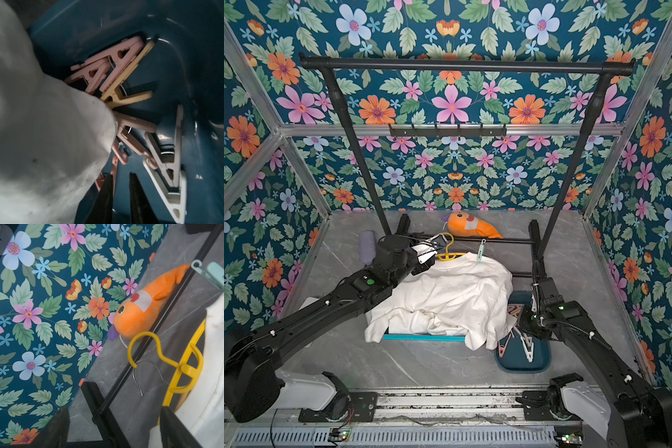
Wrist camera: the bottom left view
how much farther is the point at <69, 348> compared to the point at <207, 397>
a: 12.8 centimetres
b: 20.7 centimetres
c: 33.4 centimetres
c

Does the point at <187, 387> fall at a range of less than 30 centimetres from the camera?
a: Yes
b: No
a

Distance of the mint clothespin at pixel <223, 282> from the lens?
a: 8.8 centimetres
b: 16.3 centimetres
c: 4.8 centimetres
b

What depth would a depth sensor at the camera report for the point at <167, 236>?
a: 30.0 centimetres
b: 86.6 centimetres
c: 51.0 centimetres
d: 17.7 centimetres
c

Is the point at <190, 402> in excess of 30 centimetres from the lens?
a: No
b: Yes
a

How far would I have to move to get from the point at <69, 348> to the mint clothespin at pixel <223, 282> in a straight line?
a: 87.5 centimetres
b: 44.3 centimetres
b

Need depth of the point at <107, 405> from the camera.
a: 40.0 centimetres
b: 28.0 centimetres
c: 13.7 centimetres
d: 19.6 centimetres
a

What's the spatial distance between the point at <157, 393> and the point at <107, 405>?
a: 24.9 centimetres
b: 13.7 centimetres
b

